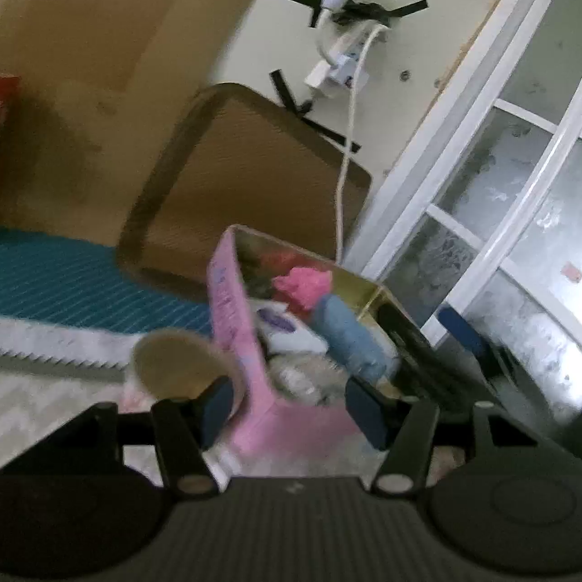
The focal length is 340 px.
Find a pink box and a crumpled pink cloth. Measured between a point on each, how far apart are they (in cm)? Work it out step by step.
Pink box: at (241, 355), depth ≈ 28.0 cm
Crumpled pink cloth: at (304, 288), depth ≈ 46.7 cm
Gap in the image plane ≈ 8.7 cm
Depth gap = 46.7 − 28.0 = 18.7 cm
Total distance = √(gap in the image plane² + depth gap²) = √(8.7² + 18.7²) = 20.6 cm
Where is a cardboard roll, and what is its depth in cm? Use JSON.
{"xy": [171, 366], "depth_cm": 21.9}
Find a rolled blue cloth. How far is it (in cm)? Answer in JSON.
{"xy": [353, 337], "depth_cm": 41.6}
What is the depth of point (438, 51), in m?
0.457
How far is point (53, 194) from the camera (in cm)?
33.9
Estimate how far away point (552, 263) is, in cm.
39.0
